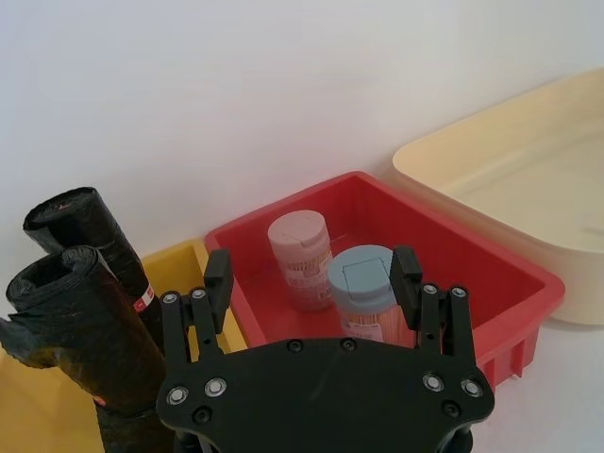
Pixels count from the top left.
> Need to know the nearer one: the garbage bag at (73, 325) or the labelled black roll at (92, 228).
The garbage bag
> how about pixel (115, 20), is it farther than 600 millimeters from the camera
No
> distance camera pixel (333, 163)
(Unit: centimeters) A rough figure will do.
Approx. 42 centimeters
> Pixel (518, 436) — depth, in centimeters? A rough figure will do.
Approx. 23 centimeters
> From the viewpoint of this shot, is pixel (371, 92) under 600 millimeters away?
Yes
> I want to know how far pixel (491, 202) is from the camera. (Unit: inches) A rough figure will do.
Approx. 18 inches
